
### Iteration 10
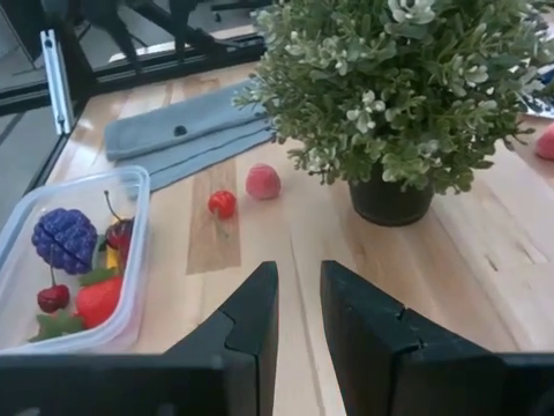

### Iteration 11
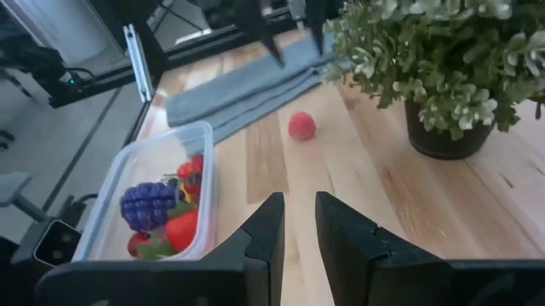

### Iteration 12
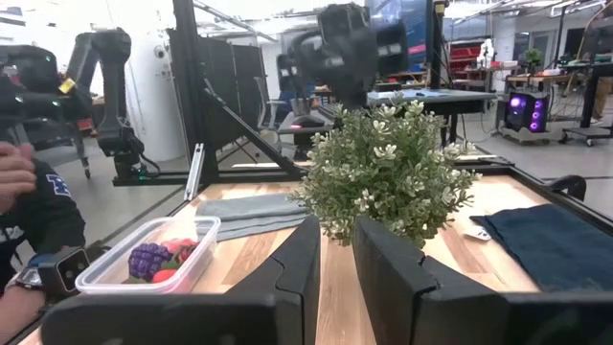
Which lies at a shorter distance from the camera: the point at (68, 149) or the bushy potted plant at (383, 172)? the bushy potted plant at (383, 172)
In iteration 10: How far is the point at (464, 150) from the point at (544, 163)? about 19.9 cm
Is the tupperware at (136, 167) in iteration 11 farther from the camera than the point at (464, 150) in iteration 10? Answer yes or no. yes
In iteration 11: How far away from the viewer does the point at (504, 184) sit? about 22.6 cm
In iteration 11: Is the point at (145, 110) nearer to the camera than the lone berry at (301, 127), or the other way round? the lone berry at (301, 127)
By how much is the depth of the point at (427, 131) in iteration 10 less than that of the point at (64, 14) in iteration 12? 326.9 cm
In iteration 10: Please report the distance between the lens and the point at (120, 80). about 60.0 cm
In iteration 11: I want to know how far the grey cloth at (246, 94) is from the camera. about 42.5 cm
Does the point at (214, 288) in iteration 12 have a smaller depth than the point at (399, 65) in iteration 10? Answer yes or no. no
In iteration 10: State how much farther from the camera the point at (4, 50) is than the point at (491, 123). about 317.0 cm
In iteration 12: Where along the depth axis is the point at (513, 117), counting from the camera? about 418.9 cm
